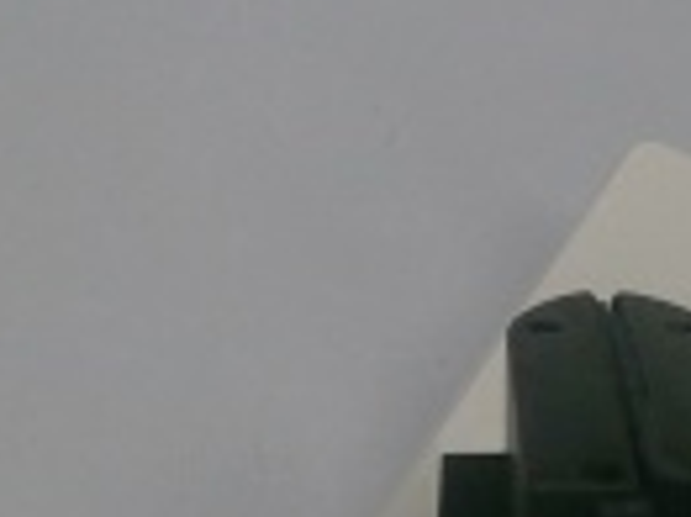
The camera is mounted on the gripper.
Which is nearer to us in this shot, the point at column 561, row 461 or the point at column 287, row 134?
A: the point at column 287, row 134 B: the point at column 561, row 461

B: the point at column 561, row 461

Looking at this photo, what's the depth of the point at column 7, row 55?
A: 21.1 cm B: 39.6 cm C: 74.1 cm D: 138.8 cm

A: 21.1 cm

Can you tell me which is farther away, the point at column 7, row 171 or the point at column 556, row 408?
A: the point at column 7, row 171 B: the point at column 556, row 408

A: the point at column 7, row 171

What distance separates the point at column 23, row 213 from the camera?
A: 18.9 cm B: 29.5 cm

A: 18.9 cm

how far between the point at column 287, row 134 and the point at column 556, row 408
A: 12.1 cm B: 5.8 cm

A: 12.1 cm

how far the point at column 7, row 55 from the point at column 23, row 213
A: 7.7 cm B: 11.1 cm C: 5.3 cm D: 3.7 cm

D: 3.7 cm

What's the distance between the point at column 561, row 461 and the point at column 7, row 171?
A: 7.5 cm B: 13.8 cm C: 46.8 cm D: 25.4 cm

B: 13.8 cm

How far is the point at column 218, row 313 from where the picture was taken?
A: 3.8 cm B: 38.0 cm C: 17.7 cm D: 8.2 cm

C: 17.7 cm

